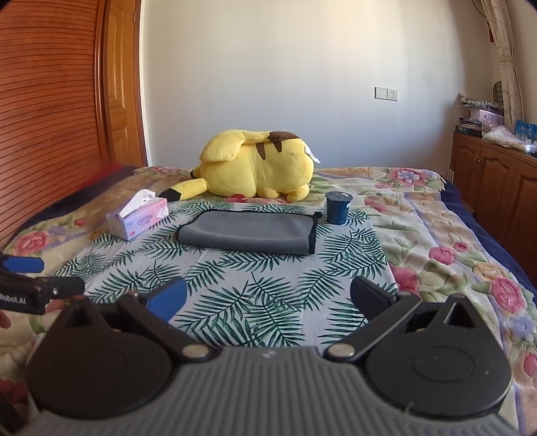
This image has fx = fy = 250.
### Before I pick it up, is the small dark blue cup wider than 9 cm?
nope

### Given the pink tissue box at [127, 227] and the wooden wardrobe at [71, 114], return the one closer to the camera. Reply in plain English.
That's the pink tissue box.

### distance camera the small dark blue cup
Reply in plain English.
Maybe 56.5 cm.

